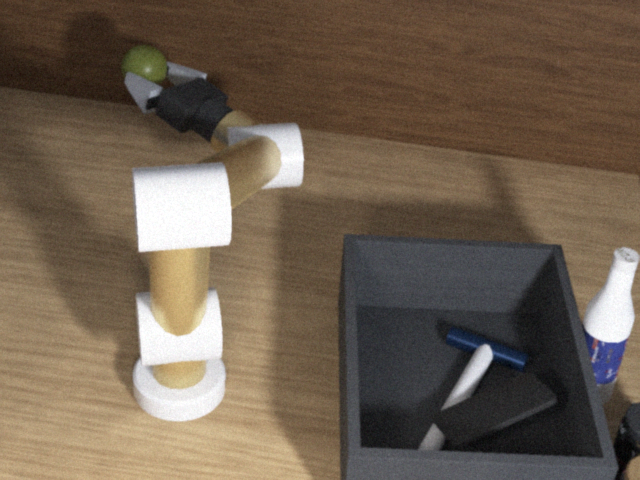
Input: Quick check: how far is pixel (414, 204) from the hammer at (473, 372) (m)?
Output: 0.41 m
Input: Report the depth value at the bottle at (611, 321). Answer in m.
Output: 1.46 m
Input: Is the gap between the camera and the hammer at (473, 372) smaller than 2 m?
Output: yes
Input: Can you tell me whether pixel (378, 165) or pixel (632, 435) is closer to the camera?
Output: pixel (632, 435)
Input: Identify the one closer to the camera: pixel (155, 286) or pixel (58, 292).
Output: pixel (155, 286)
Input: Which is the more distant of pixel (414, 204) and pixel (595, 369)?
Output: pixel (414, 204)
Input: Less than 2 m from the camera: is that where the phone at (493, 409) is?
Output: yes
